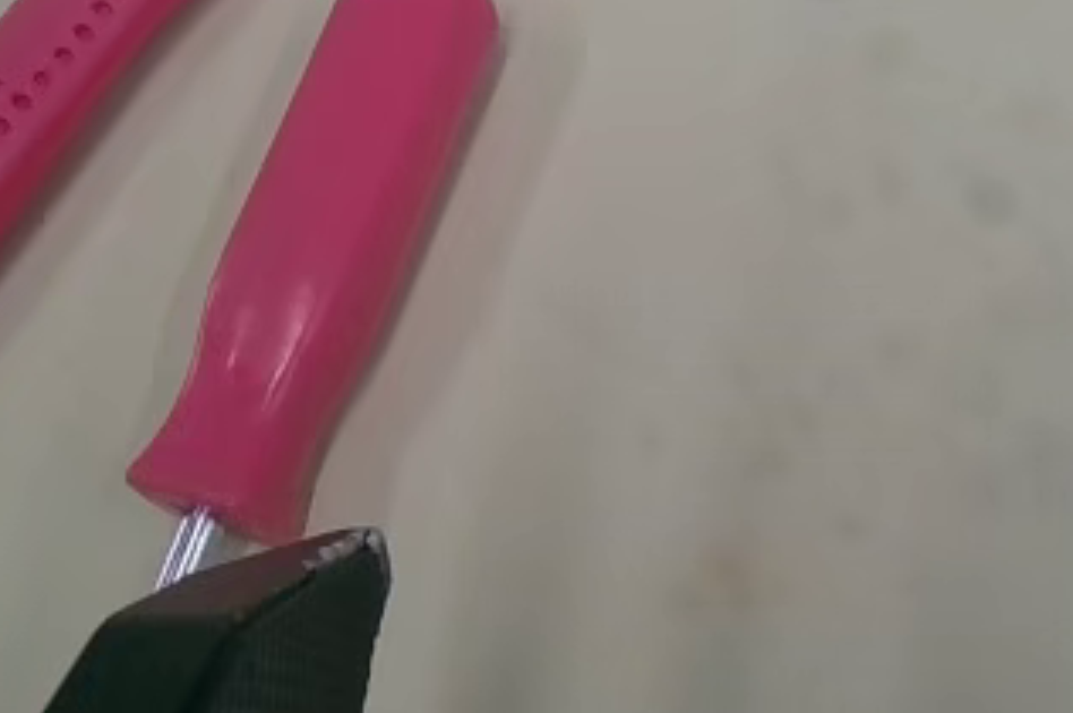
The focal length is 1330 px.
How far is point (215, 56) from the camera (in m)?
0.20
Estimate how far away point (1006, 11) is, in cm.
20.0
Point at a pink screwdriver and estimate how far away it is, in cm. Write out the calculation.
Position in the image: (344, 198)
Edge pixels: (228, 237), (394, 307)
Apparent size = √((394 - 228)² + (307 - 237)²) = 180 px
True size ≈ 2.3 cm
Depth = focal length · true size / apparent size = 1330 · 2.3 / 180 = 17.0 cm
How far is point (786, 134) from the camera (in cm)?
19.3
